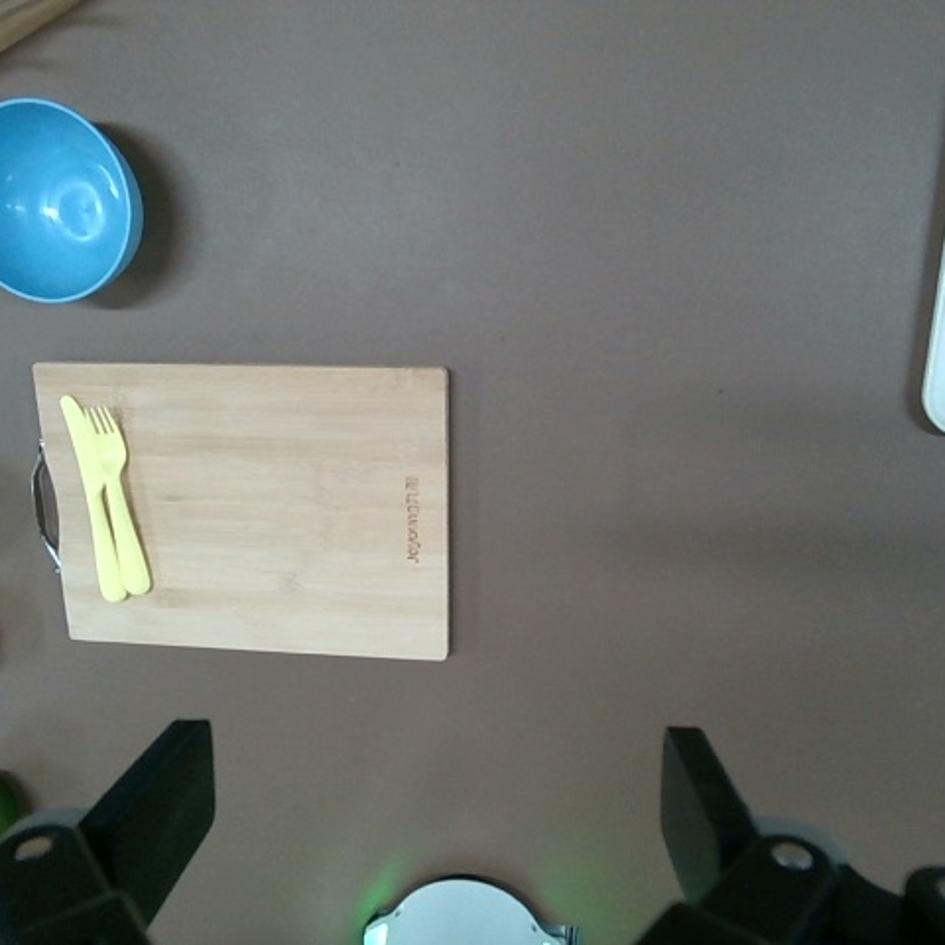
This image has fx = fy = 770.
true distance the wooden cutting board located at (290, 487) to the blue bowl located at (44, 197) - 0.279 metres.
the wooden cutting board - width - 0.324 metres.
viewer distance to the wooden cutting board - 0.604 metres.
